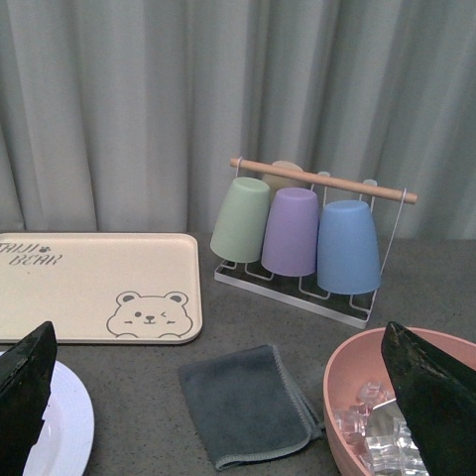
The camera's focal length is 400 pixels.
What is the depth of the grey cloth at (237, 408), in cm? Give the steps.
Real size ≈ 12.3 cm
Endpoints: (193, 420), (301, 393)
Apparent size = √((301 - 193)² + (420 - 393)²) = 111 px
Distance = focal length × real size / apparent size = 400 × 12.3 / 111 = 44.3 cm
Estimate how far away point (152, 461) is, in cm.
37.6
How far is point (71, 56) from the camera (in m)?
0.62
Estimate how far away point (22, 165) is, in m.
0.72
